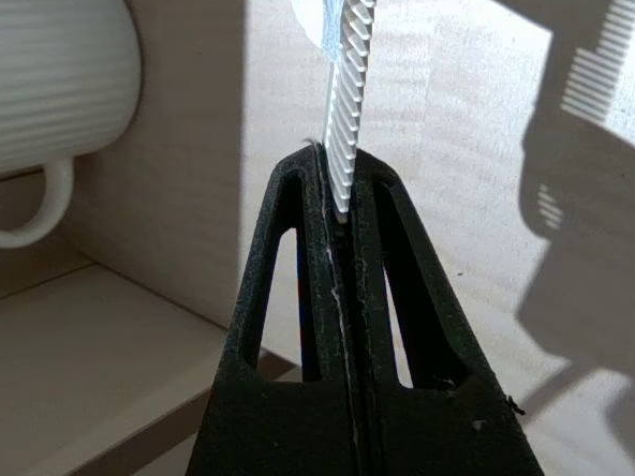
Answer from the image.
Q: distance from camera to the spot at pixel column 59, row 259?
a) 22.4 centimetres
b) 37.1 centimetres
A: b
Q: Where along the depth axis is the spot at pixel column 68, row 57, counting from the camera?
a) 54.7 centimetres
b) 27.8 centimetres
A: b
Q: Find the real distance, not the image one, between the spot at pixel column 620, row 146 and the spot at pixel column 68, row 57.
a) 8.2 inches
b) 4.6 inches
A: a
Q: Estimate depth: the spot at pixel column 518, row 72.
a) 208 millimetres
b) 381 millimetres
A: a
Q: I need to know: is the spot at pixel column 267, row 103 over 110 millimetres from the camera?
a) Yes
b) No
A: a
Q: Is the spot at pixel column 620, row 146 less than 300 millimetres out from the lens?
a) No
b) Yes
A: b
